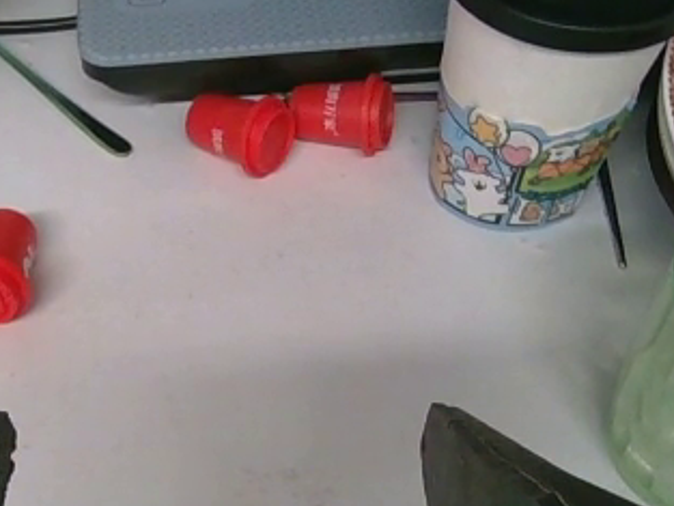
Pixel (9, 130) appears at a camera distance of 40.2 centimetres.
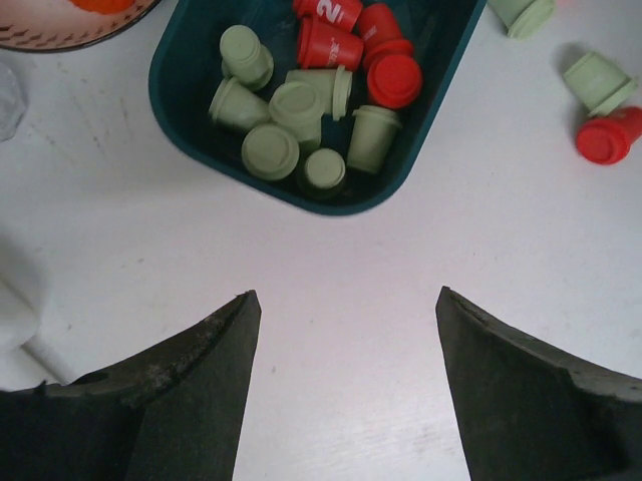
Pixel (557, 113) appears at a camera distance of 30.4 centimetres.
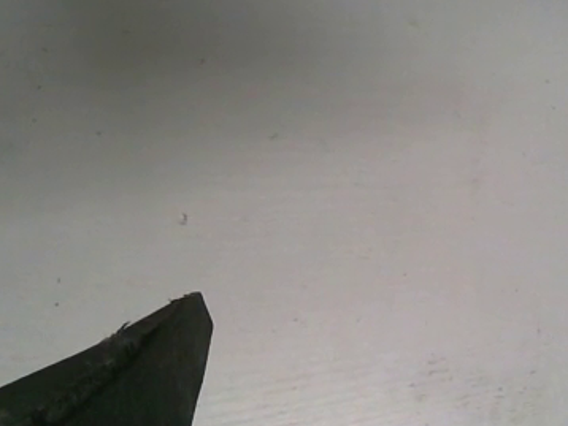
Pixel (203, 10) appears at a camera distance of 22.4 centimetres.
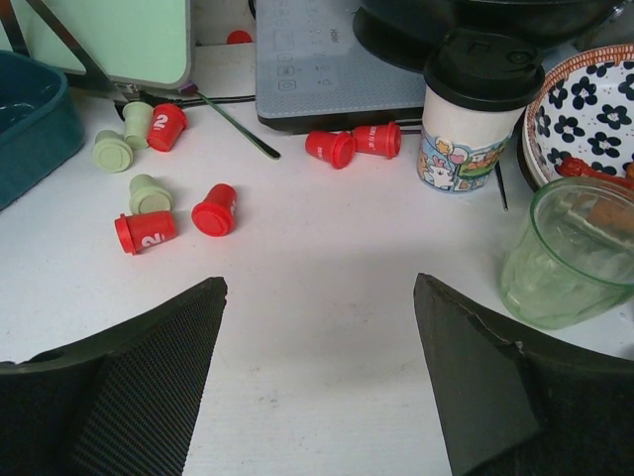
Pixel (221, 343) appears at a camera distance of 29.2 centimetres.
